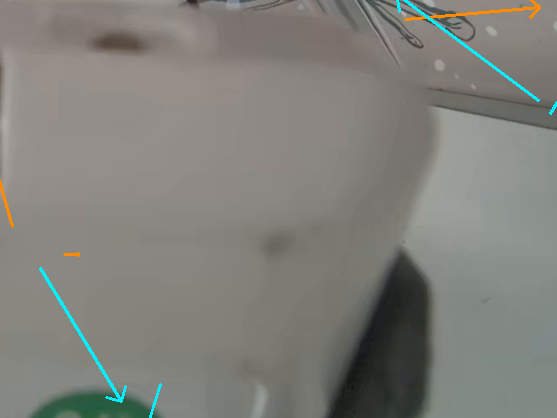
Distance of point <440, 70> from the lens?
68.8 cm.
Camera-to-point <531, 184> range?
50.3 cm.
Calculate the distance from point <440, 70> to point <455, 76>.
2.0 cm.
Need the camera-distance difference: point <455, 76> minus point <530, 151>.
14.2 cm.
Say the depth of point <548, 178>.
50.1 cm.
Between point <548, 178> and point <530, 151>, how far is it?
3.8 cm.
